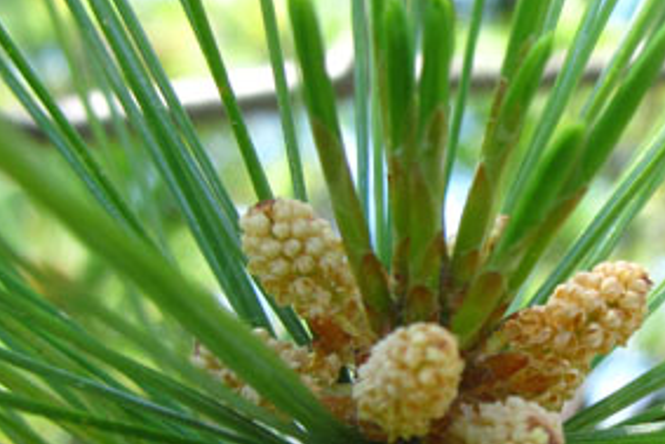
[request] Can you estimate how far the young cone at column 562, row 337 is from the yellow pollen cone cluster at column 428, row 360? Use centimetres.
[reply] 1.5 cm
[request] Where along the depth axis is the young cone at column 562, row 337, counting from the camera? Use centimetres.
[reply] 12.6 cm
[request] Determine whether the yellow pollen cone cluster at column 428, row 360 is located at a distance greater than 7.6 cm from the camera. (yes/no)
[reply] yes
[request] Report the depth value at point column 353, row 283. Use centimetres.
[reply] 12.7 cm
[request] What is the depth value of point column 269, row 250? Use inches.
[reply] 4.8 in
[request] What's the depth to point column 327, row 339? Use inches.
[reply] 5.1 in
